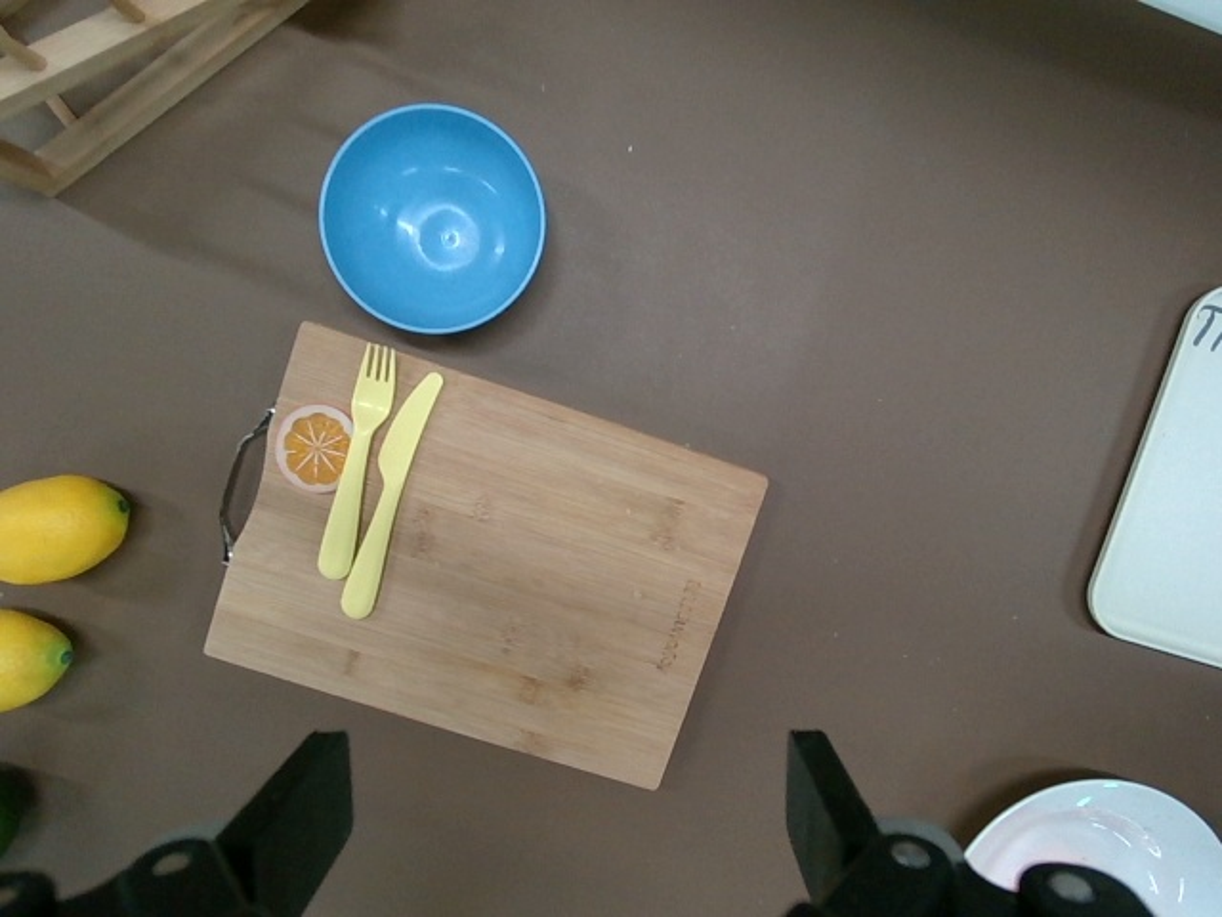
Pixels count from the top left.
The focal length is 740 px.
If this picture were projected onto a translucent screen, which side would the plate at (1121,830) be on for someone watching from behind it: left or right? Answer: Left
Suppose the blue bowl at (430,205) gets the label 'smaller item' and the orange at (316,434) gets 'larger item'. Is that labeling mistaken? Answer: Yes
